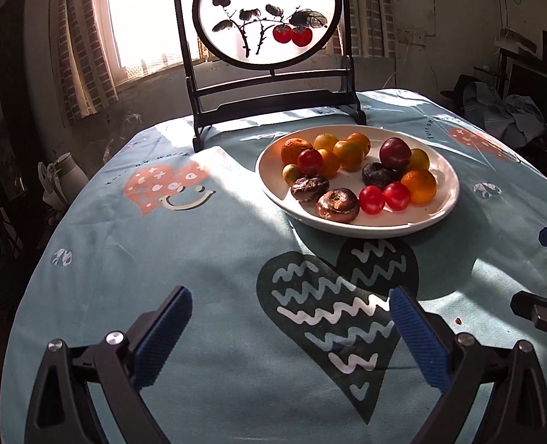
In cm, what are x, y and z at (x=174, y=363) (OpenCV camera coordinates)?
(-8.0, 11.2, 15.9)

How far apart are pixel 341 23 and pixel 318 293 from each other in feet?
1.755

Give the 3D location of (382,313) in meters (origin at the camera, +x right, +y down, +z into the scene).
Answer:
(0.086, 0.074, 0.172)

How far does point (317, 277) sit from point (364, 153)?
0.668 ft

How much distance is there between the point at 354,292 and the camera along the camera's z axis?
192 millimetres

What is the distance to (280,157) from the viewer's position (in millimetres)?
334

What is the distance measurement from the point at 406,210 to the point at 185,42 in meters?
0.493

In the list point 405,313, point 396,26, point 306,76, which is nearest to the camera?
point 405,313

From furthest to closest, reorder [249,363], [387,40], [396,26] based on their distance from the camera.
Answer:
[396,26], [387,40], [249,363]

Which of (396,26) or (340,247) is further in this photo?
(396,26)

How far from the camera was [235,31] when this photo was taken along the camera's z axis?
1.270ft

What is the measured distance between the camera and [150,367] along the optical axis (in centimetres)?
6.7

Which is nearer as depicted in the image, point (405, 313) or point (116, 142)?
point (405, 313)

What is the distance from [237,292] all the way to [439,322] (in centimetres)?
16.6

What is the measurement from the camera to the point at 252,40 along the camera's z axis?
0.400 metres

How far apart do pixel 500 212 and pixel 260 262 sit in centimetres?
29.9

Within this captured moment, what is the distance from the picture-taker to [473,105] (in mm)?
756

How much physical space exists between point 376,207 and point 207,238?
7.10 inches

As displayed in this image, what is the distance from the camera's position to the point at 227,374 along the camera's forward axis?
0.151 m

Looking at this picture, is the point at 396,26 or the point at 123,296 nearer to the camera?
the point at 123,296

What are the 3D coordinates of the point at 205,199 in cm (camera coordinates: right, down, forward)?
(-9.2, -3.0, 32.0)

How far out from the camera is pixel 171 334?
8.7 cm

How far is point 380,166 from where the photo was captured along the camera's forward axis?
0.270m
